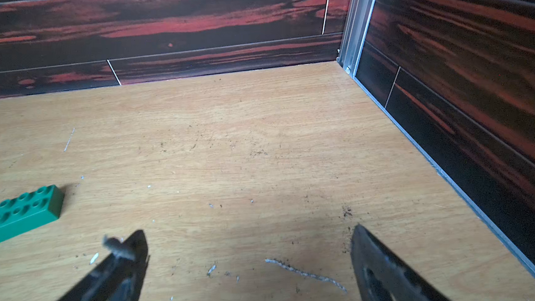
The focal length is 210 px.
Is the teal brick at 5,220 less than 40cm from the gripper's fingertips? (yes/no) Yes.
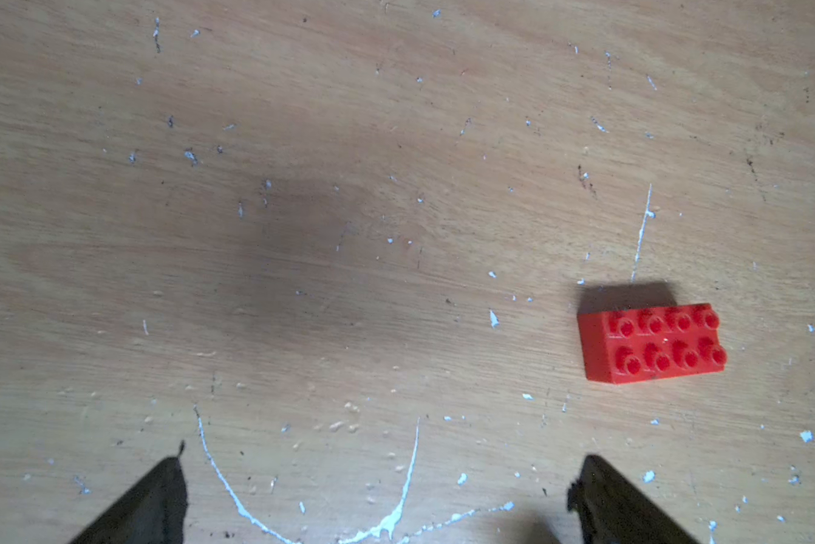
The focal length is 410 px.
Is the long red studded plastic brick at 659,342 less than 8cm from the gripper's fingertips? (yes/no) No.
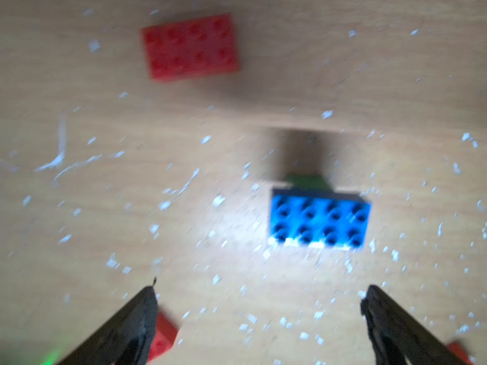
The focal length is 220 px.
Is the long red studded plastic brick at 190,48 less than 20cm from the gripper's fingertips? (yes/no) Yes.
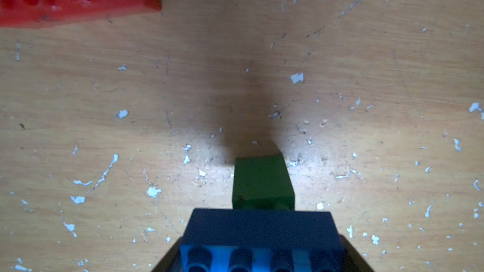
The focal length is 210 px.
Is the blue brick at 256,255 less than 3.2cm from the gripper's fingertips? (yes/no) Yes.
